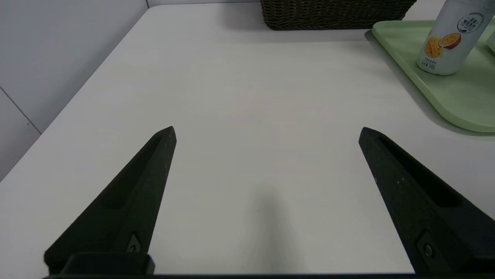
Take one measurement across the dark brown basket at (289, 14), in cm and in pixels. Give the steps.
True size ≈ 23.8 cm
Edges: (263, 15), (404, 15)
Size in pixels = 404 − 263 = 141 px
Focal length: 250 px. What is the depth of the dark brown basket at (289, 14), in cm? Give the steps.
Depth = focal length × true size / size in pixels = 250 × 23.8 / 141 = 42.2 cm
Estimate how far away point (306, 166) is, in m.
0.221
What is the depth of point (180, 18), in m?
0.496
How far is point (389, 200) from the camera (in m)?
0.098
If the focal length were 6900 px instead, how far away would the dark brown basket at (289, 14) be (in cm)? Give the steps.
Depth = focal length × true size / size in pixels = 6900 × 23.8 / 141 = 1164.7 cm
